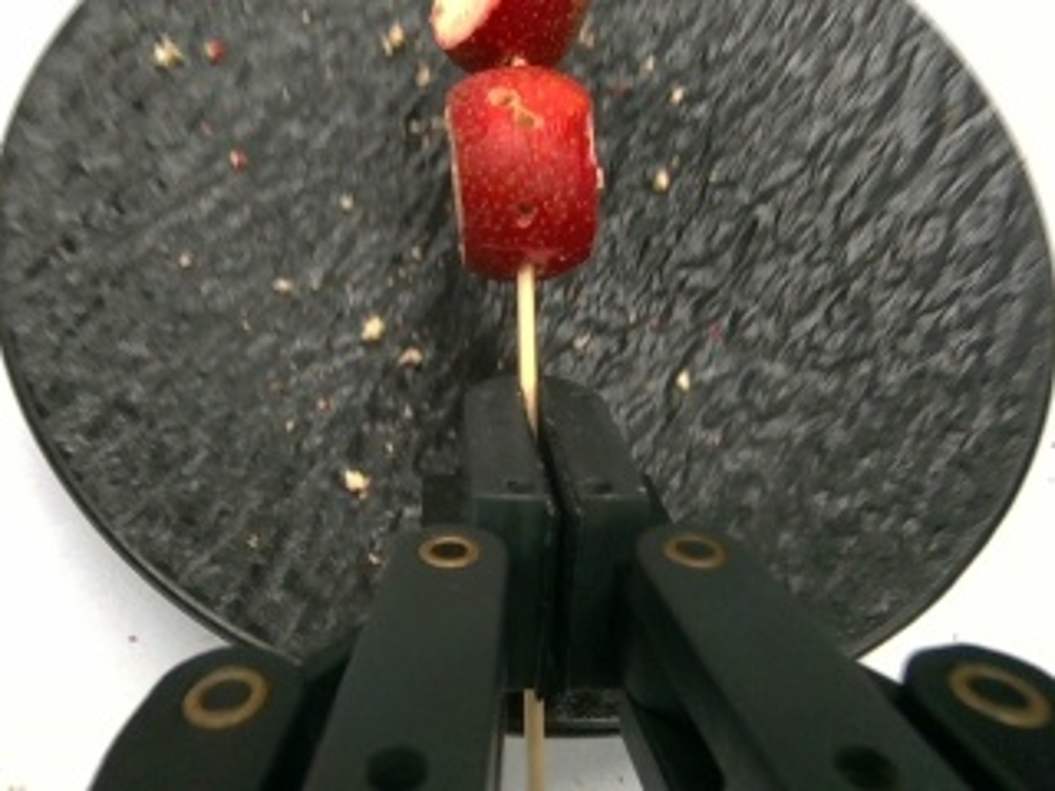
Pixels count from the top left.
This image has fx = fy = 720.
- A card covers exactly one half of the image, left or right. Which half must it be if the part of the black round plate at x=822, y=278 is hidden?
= right
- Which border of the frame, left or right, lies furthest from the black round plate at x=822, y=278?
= left
